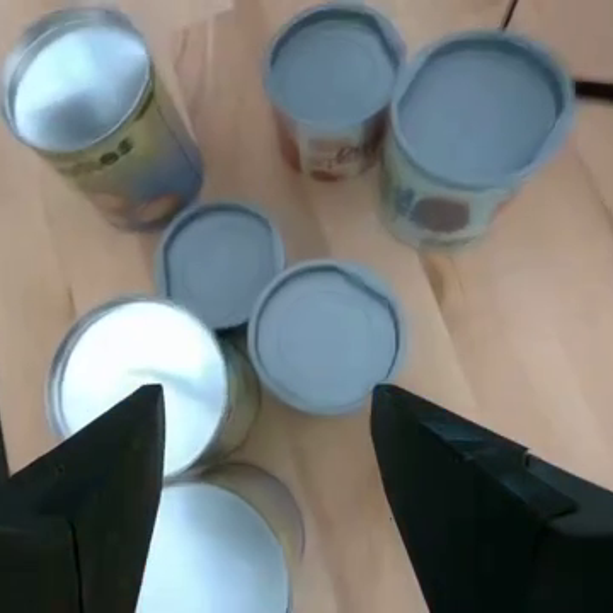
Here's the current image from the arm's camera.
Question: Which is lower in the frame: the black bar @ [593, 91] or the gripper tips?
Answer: The gripper tips

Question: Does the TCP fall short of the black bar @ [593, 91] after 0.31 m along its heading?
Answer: No

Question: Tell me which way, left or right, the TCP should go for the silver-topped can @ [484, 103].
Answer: right

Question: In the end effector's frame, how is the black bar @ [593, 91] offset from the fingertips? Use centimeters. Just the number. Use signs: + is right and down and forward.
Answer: [+17.9, -6.3, +20.9]

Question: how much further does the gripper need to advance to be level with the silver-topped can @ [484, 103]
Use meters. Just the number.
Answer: 0.133

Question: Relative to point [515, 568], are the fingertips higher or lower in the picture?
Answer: Higher

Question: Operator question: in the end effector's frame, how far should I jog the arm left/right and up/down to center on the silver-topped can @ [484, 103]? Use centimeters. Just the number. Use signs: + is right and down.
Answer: [+9.0, -5.6]

